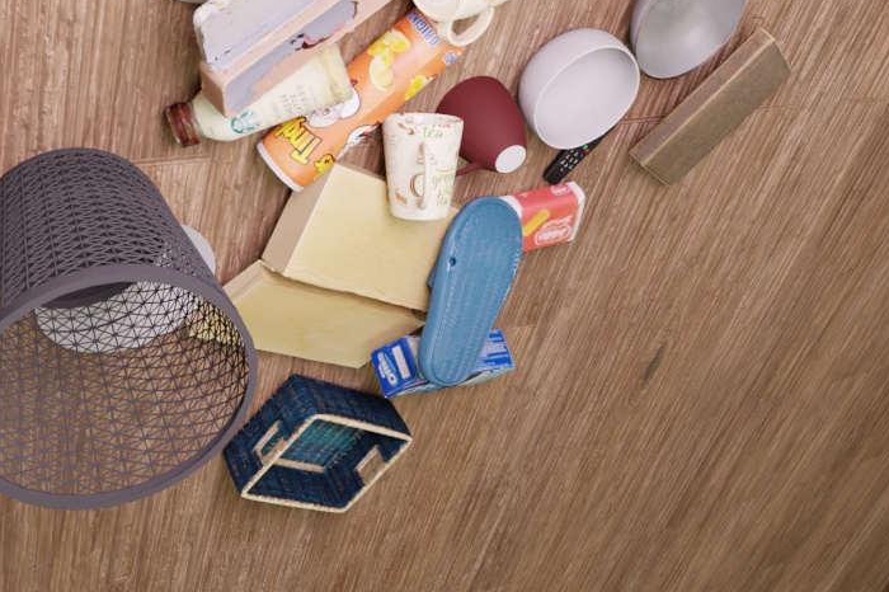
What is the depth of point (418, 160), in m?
1.107
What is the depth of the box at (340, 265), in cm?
125.6
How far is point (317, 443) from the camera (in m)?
1.381
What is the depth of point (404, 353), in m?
1.363
